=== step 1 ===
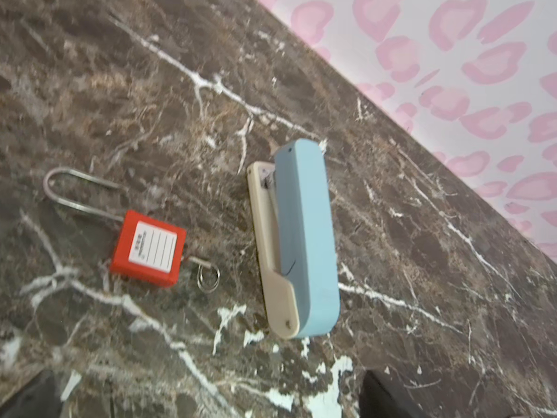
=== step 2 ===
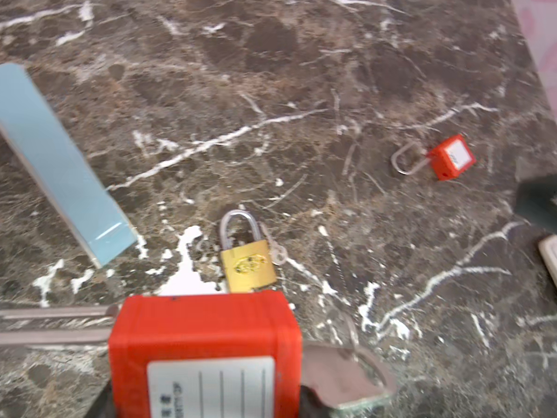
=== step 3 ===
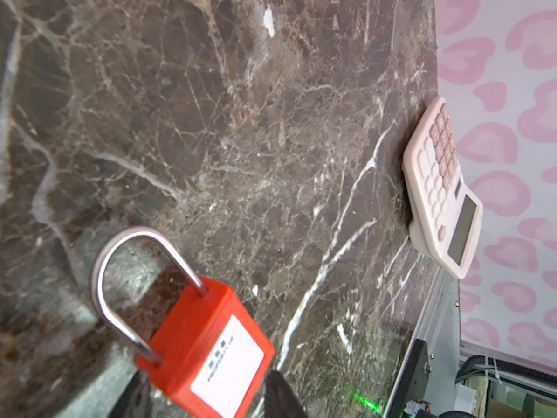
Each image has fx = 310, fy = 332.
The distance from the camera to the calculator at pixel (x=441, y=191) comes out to 360 mm.
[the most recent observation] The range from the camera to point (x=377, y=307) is 309 mm.
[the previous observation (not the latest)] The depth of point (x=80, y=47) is 266 mm.
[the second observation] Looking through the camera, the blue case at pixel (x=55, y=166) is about 190 mm away.
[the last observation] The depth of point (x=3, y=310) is 67 mm.
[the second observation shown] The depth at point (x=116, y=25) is 287 mm.
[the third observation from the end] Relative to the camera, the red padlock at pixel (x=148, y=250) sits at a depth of 200 mm.
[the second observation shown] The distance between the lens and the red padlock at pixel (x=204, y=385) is 72 mm.
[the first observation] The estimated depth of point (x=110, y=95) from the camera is 241 mm.
